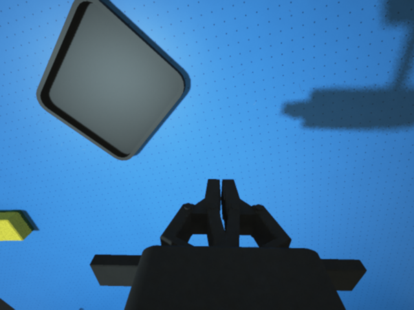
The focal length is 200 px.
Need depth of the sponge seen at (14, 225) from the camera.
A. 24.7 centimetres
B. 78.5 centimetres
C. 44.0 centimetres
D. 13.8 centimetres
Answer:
C
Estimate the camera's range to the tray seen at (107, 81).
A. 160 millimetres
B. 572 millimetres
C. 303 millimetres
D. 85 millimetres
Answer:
C
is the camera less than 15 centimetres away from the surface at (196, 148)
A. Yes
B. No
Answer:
B
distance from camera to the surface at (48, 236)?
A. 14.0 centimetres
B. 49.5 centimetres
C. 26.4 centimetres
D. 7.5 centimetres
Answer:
B
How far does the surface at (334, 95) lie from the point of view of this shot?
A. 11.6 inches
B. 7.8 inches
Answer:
A
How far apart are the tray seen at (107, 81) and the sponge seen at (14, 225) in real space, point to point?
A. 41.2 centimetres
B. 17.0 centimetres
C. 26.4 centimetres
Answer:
A
